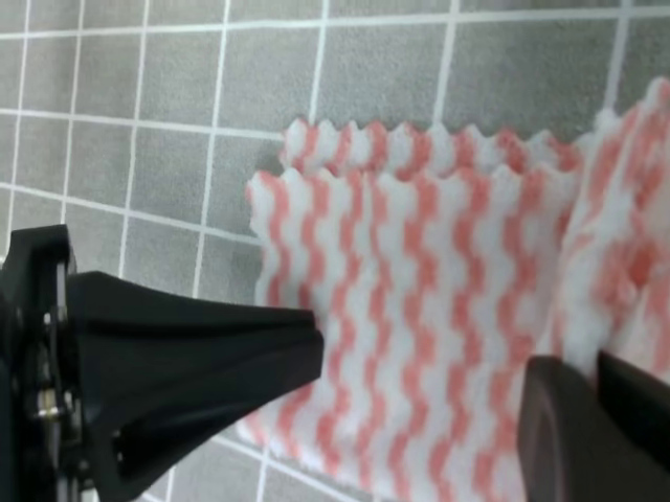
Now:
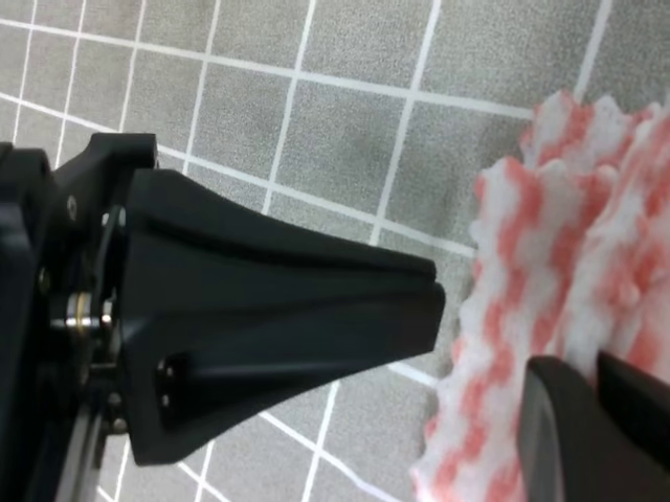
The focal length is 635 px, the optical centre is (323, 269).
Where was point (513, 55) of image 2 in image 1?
[270, 95]
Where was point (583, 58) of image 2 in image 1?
[311, 93]
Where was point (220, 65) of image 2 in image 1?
[79, 119]
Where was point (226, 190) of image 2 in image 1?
[92, 219]
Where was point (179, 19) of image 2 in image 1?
[46, 85]
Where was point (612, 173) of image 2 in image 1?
[332, 172]
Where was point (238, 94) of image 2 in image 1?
[94, 141]
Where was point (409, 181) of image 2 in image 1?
[217, 194]
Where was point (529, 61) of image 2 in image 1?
[280, 98]
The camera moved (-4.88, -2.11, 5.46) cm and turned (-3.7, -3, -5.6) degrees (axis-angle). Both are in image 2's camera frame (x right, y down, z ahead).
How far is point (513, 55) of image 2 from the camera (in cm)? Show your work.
Match in image 1: (270, 95)
Lens distortion: small
Without the rotation = (270, 95) rotated by (3.7, 3, 5.6) degrees = (322, 48)
Disparity in x = 322 - 513 = -191 px
Pixels from centre = 322 - 323 = -1 px
Depth = (focal length * move right - pixels from centre * move ahead) / disparity = (635 * (-4.88) - (-1) * 5.46) / (-191) = (-3098.8 - (-5.46)) / (-191) = -3093.34 / (-191) = 16.2 cm
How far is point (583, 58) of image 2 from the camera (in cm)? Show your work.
Match in image 1: (311, 93)
Lens distortion: small
Without the rotation = (311, 93) rotated by (3.7, 3, 5.6) degrees = (364, 49)
Disparity in x = 364 - 583 = -219 px
Pixels from centre = 364 - 323 = 41 px
Depth = (focal length * move right - pixels from centre * move ahead) / disparity = (635 * (-4.88) - 41 * 5.46) / (-219) = (-3098.8 - 223.86) / (-219) = -3322.66 / (-219) = 15.2 cm
